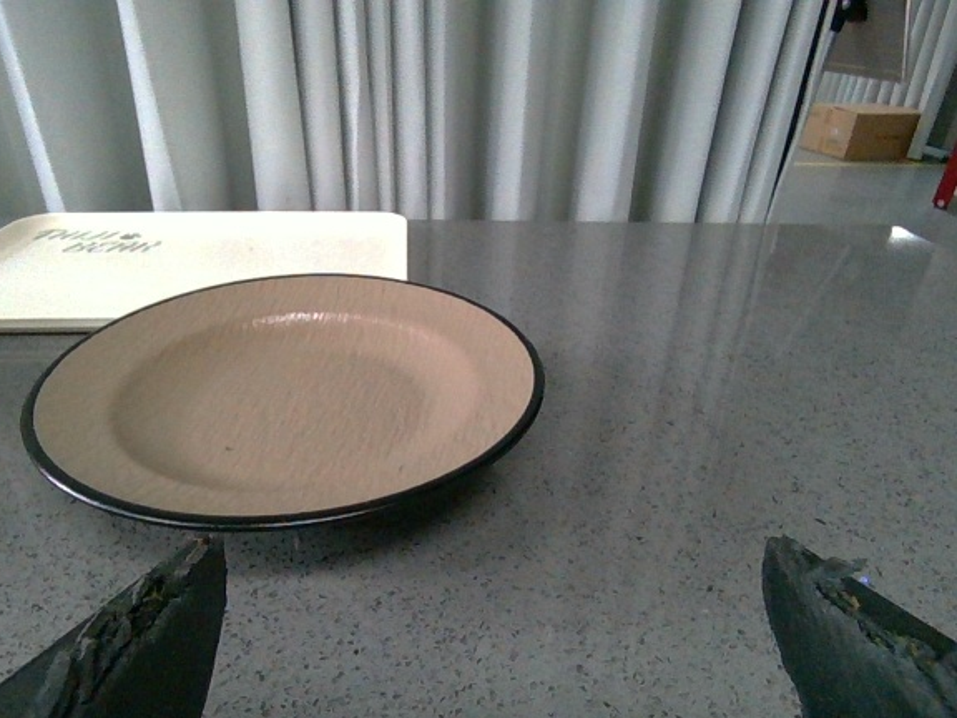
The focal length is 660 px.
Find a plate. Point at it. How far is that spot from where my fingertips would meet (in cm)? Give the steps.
Where the fingertips would meet: pixel (477, 555), depth ≈ 10.0 cm
Plate: pixel (284, 389), depth ≈ 34.1 cm
Forward = object depth - fingertip depth = 34.1 - 10.0 = 24.1 cm
Right of the fingertips ≈ -8.0 cm
Down from the fingertips ≈ -3.1 cm
Straight-line distance = sqrt(forward^2 + right^2 + down^2) = sqrt(24.1^2 + (-8.0)^2 + (-3.1)^2) = 25.6 cm
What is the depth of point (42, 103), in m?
0.645
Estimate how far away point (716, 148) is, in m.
0.687
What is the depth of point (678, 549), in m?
0.270
